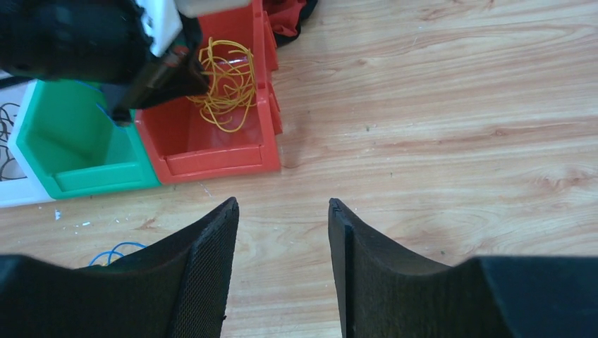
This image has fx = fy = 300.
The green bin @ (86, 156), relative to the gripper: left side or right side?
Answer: Left
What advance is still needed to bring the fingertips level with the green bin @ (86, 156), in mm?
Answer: Around 151 mm
